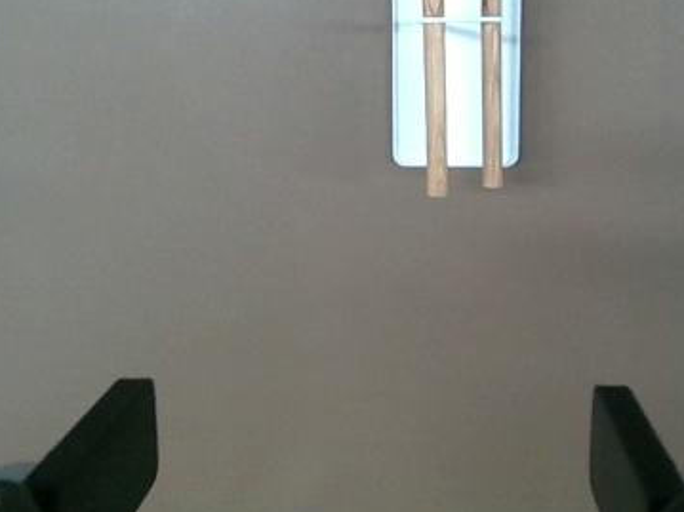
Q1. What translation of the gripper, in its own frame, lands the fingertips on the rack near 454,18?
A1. 34 mm to the right, 126 mm up, 402 mm forward

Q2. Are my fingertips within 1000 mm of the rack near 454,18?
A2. Yes

